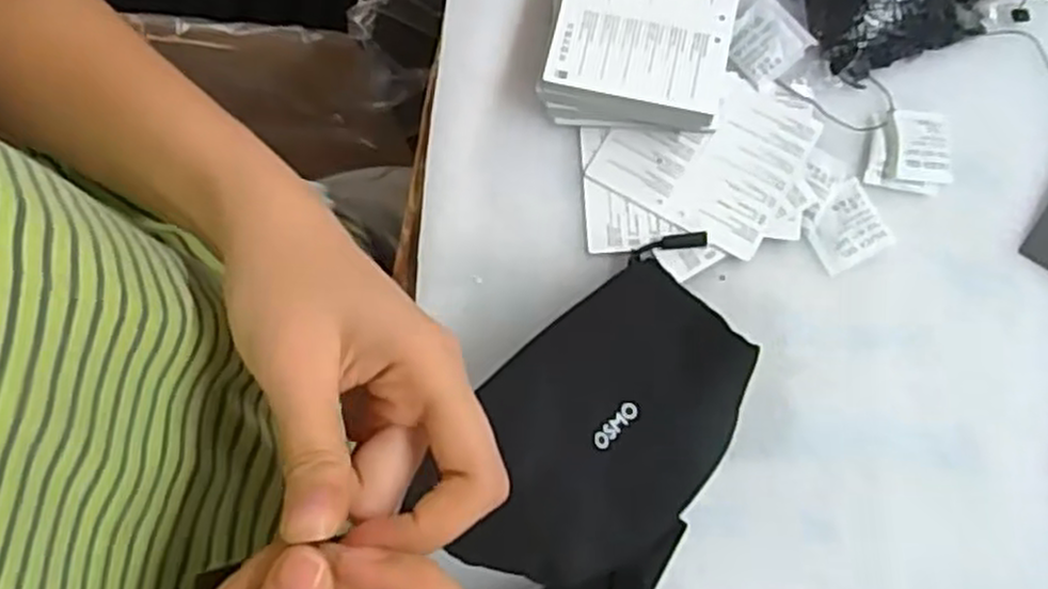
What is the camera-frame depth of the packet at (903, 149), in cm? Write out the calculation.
Edge pixels: (867, 152), (952, 152)
True span across the line of sight ≈ 4.6 cm
Apparent span = 952 - 867 = 85 px
Focal length ≈ 800 px
Distance from the camera = focal length * true span / apparent span = 800 * 4.6 / 85 = 43.3 cm
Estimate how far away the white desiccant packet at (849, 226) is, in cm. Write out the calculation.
Edge pixels: (833, 186), (874, 255)
True span across the line of sight ≈ 4.3 cm
Apparent span = sqrt((874 - 833)^2 + (255 - 186)^2) = 80 px
Distance from the camera = focal length * true span / apparent span = 800 * 4.3 / 80 = 43.0 cm
